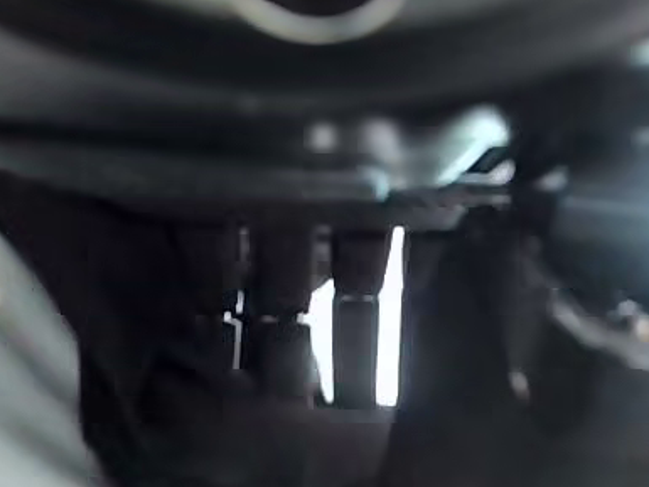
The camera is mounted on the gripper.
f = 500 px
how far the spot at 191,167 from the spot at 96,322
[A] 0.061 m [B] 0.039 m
A
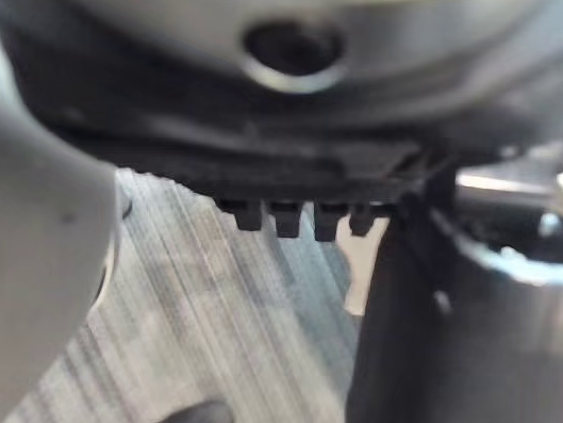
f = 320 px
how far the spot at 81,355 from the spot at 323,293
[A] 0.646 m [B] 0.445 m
B
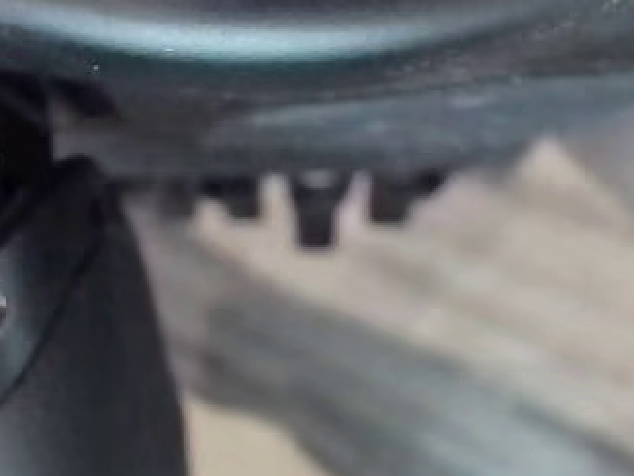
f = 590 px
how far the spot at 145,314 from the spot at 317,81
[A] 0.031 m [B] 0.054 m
A
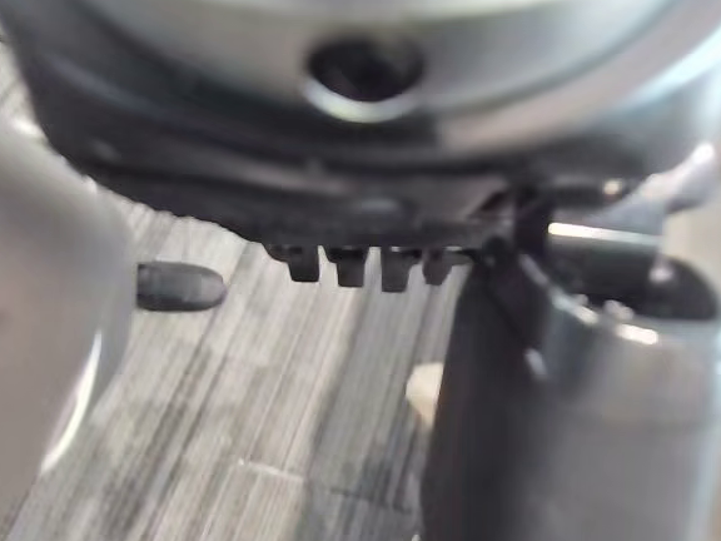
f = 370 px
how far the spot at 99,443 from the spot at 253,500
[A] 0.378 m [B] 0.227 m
B
